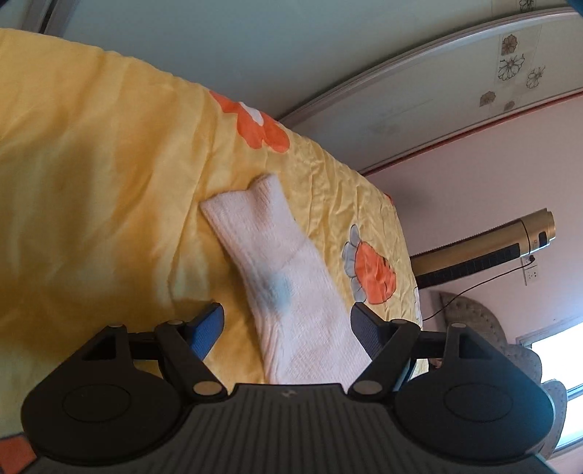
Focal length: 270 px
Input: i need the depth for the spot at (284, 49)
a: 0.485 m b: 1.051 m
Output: a
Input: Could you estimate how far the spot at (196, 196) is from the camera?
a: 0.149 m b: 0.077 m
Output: a
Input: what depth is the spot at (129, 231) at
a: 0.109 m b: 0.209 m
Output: a
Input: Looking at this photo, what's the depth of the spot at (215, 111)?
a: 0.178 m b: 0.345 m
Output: a
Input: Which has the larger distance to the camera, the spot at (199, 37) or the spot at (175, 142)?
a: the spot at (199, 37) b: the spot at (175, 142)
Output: a
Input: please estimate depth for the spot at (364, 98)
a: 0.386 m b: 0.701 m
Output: b
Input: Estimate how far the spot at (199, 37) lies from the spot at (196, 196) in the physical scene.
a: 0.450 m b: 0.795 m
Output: a
